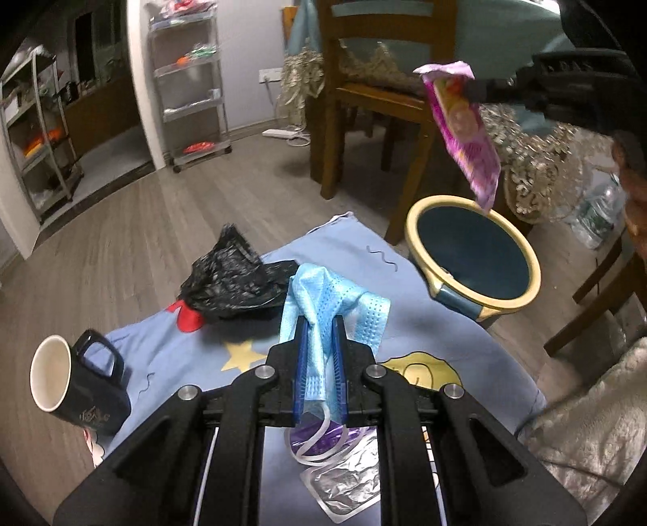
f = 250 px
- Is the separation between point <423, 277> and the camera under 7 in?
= no
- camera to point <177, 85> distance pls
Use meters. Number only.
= 0.887
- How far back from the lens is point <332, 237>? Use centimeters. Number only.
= 37.8
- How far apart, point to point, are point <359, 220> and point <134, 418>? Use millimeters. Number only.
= 775
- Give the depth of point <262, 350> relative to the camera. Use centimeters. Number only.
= 25.7
